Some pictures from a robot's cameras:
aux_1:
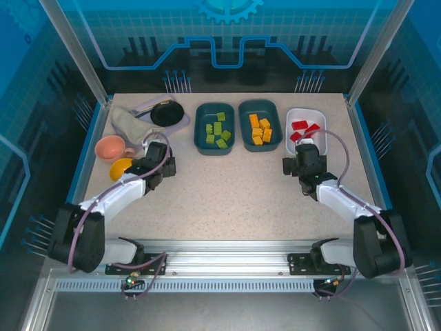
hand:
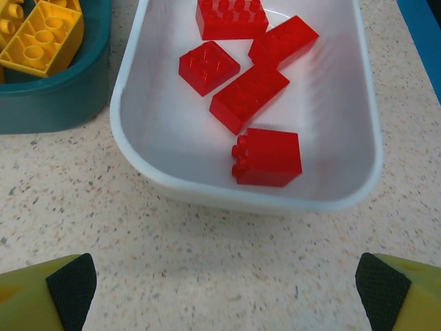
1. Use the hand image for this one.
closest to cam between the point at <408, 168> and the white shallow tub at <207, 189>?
The white shallow tub at <207, 189>
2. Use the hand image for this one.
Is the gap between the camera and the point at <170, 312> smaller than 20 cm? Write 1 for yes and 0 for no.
1
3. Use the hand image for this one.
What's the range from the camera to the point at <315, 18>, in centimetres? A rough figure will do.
27 cm
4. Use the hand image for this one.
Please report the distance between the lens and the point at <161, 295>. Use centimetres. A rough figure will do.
17 cm
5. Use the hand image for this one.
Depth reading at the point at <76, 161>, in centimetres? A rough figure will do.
19 cm
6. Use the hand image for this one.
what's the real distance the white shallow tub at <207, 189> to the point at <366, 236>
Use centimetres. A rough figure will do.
15 cm
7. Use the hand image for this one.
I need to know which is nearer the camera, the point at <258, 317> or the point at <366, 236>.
The point at <258, 317>
